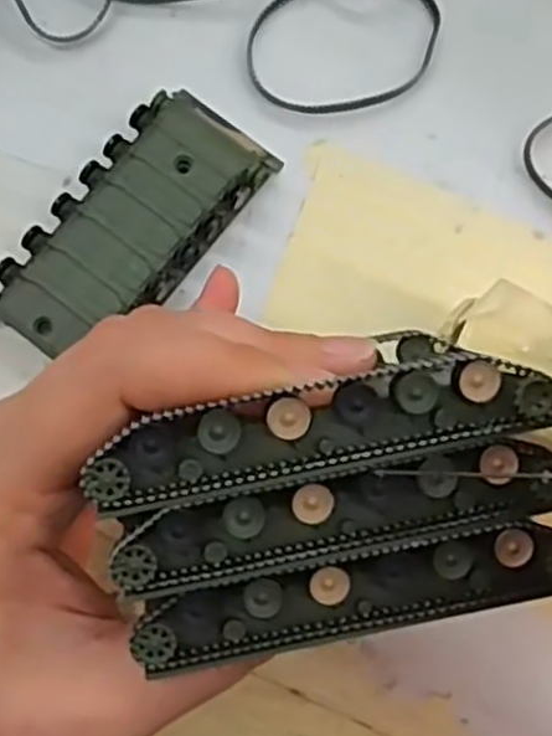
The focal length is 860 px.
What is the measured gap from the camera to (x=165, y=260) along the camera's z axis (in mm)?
260

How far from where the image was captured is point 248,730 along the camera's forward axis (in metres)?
0.247

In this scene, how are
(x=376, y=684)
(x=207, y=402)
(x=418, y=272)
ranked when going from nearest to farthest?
(x=207, y=402) → (x=376, y=684) → (x=418, y=272)

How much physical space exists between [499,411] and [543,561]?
3.2 centimetres

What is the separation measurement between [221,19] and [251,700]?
218 millimetres

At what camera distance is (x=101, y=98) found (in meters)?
0.283

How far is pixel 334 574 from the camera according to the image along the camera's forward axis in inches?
6.68

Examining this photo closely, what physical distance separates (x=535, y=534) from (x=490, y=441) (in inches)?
0.85

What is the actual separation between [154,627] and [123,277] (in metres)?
0.123

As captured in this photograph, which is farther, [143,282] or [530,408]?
[143,282]

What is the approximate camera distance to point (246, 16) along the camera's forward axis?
11.38 inches

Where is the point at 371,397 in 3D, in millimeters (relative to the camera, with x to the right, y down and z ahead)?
(18, 6, 165)

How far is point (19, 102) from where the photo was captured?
0.281 m

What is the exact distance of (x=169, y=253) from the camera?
0.261 meters

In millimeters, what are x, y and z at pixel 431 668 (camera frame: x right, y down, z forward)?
(45, 87, 253)

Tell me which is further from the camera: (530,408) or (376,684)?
(376,684)

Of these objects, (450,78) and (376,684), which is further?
(450,78)

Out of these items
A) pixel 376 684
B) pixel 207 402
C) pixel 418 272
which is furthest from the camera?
pixel 418 272

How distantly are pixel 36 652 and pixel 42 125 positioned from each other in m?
0.175

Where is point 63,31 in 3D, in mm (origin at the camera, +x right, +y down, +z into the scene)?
(-71, -113, 286)

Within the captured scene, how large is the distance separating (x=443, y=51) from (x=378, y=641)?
19.3 centimetres

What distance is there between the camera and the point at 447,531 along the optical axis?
171 millimetres

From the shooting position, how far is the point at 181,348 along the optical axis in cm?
16.0
